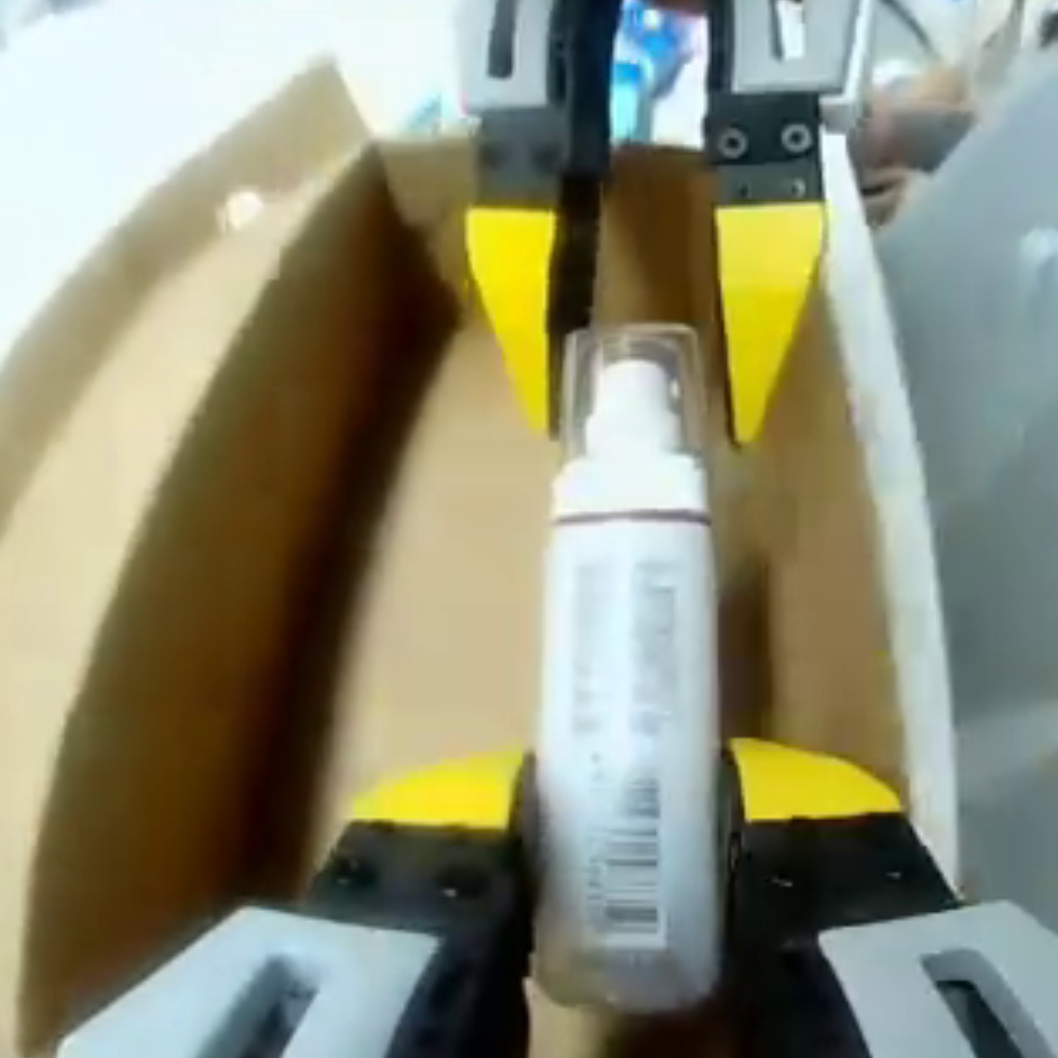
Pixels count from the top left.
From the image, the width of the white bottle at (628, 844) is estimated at 2.7 centimetres.
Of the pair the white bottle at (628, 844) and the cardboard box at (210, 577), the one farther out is the cardboard box.
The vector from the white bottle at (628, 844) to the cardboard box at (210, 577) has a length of 12.0 centimetres.
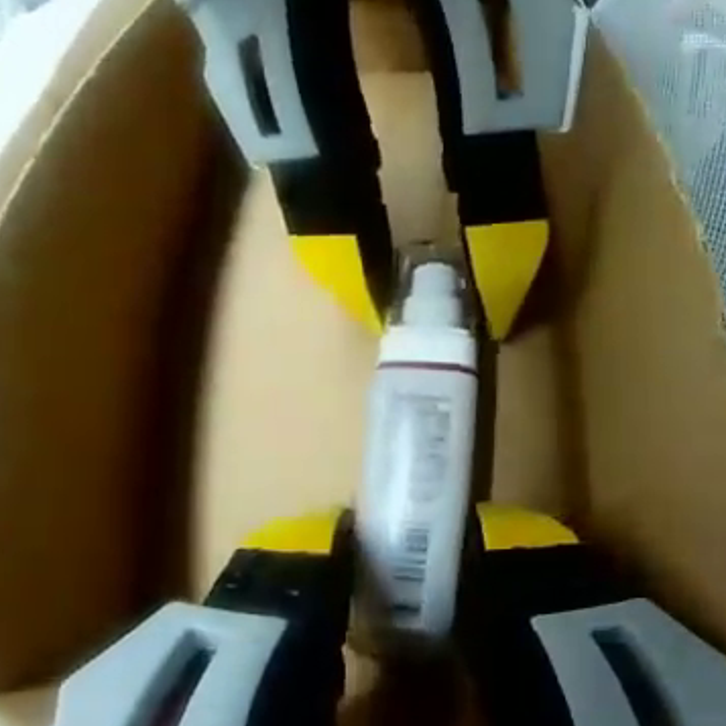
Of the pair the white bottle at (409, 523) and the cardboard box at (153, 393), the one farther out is the cardboard box.
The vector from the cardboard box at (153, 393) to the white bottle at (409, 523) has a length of 10.2 centimetres.
